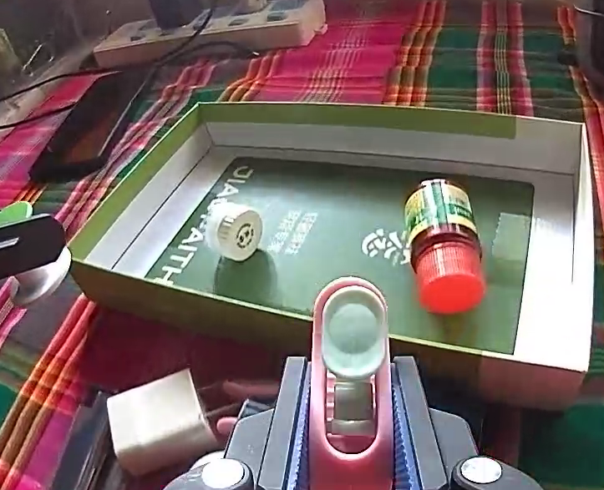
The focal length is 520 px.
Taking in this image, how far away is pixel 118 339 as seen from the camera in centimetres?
24.7

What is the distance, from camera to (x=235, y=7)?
50.1 centimetres

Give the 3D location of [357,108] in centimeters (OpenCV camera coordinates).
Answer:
(3.1, -7.8, 28.6)

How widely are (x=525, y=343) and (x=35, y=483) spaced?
0.744ft

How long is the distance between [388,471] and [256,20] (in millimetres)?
452

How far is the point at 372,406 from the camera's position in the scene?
10.4 centimetres

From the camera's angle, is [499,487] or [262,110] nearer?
[499,487]

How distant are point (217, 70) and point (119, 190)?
0.703 feet

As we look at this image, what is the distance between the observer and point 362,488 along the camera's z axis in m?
0.10

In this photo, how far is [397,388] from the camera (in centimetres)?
10.3

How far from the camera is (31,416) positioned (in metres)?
0.22

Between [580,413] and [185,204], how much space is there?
0.795 feet

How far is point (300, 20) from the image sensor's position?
439mm

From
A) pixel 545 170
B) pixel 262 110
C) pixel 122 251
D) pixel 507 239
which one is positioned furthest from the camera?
pixel 262 110

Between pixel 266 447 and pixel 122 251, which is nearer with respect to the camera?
pixel 266 447

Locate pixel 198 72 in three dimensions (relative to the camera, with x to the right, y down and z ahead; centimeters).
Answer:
(-9.8, -16.0, 45.5)

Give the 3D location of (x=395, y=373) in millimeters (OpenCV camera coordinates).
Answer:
(20, 28, 109)

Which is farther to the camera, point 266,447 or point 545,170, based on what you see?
point 545,170

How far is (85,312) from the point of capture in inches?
10.44

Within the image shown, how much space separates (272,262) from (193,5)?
1.220 feet

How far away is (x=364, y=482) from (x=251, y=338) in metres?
0.12

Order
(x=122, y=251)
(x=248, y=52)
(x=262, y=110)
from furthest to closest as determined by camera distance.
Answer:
(x=248, y=52) > (x=262, y=110) > (x=122, y=251)

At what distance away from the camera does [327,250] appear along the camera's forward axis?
10.09 inches
